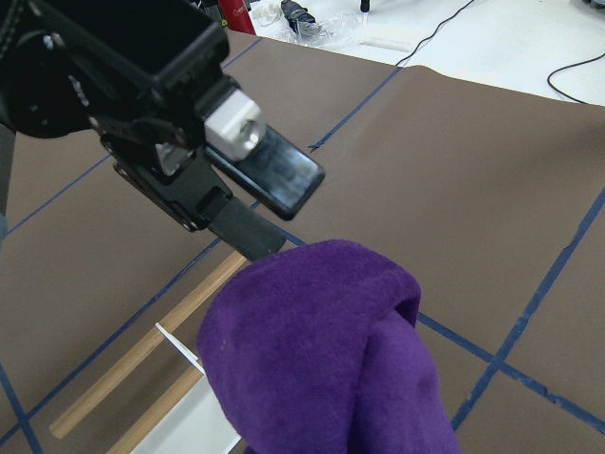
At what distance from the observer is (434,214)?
1.893ft

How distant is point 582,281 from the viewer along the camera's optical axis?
1.523 ft

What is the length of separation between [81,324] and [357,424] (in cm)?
60.3

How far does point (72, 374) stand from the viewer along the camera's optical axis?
22.96 inches

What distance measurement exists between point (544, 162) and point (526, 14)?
0.59 m

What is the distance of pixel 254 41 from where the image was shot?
1059mm

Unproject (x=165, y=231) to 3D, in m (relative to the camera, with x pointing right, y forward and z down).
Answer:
(-0.221, 0.710, 0.007)

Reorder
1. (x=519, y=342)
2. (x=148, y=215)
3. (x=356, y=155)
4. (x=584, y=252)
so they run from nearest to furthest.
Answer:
(x=519, y=342)
(x=584, y=252)
(x=356, y=155)
(x=148, y=215)

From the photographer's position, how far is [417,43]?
1033mm

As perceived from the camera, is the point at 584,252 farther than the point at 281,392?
Yes

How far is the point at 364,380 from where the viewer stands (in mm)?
142

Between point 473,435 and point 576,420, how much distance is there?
0.296 feet

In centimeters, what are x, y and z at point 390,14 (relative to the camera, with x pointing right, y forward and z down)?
(23.1, 115.5, -55.8)

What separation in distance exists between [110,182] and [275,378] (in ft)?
2.64

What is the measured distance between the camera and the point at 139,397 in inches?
20.92

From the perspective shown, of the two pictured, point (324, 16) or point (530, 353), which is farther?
point (324, 16)

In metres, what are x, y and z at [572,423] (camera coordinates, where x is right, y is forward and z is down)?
(0.238, 0.387, 0.174)

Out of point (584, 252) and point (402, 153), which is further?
point (402, 153)

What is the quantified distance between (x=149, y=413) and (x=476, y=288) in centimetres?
36.0

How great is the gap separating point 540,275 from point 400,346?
15.91 inches

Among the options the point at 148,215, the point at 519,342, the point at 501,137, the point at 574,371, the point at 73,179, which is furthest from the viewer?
the point at 73,179

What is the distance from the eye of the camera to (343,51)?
3.592ft

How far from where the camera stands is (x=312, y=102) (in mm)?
824
